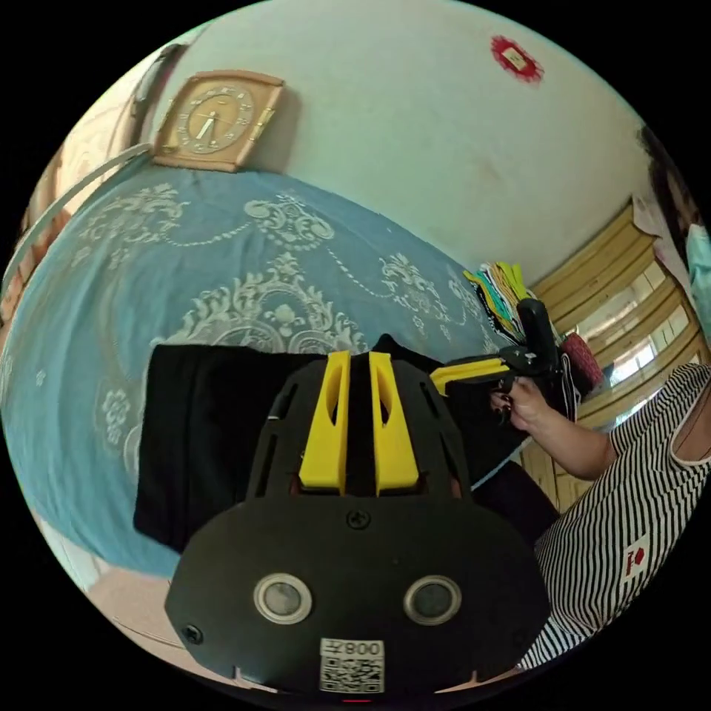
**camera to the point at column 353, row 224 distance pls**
The range from the camera to the point at column 353, row 224 is 681 mm.

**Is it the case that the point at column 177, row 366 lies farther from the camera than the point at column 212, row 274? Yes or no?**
No.

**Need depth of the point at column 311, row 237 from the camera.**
Along the camera's viewing axis, the point at column 311, row 237 is 522 mm out.

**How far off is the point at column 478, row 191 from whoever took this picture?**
The point at column 478, row 191 sits 762 mm from the camera.

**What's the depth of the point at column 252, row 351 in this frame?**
The point at column 252, row 351 sits 284 mm from the camera.

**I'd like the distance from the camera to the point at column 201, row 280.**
The distance between the lens and the point at column 201, row 280 is 301 mm.

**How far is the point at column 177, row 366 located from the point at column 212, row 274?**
Straight-line distance, the point at column 177, row 366 to the point at column 212, row 274: 220 mm.

